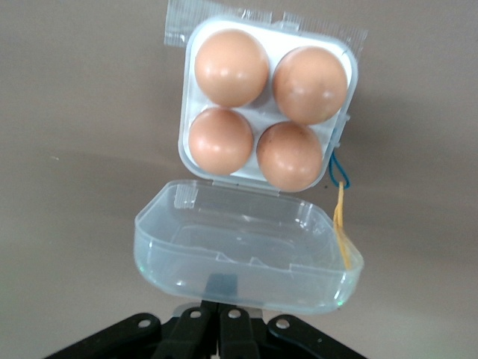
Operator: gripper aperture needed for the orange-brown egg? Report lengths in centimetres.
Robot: 4 cm.
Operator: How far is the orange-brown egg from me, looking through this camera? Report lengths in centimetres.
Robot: 16 cm.
